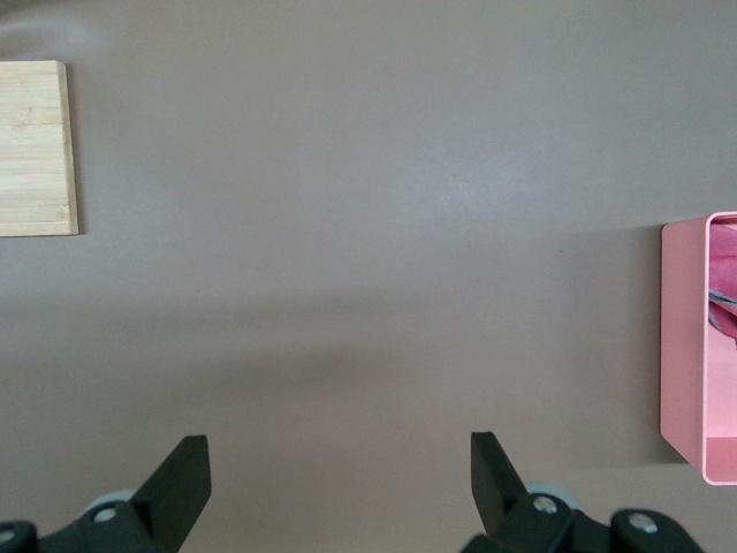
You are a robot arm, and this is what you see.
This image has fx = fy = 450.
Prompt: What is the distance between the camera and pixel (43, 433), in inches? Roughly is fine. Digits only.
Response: 27

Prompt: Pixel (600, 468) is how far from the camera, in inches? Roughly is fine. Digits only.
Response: 25

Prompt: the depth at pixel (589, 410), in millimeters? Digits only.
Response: 625

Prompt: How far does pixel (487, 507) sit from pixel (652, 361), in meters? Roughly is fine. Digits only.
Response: 0.60

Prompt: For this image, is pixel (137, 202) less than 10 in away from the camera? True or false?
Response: false

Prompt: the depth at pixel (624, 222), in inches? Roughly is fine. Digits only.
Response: 24

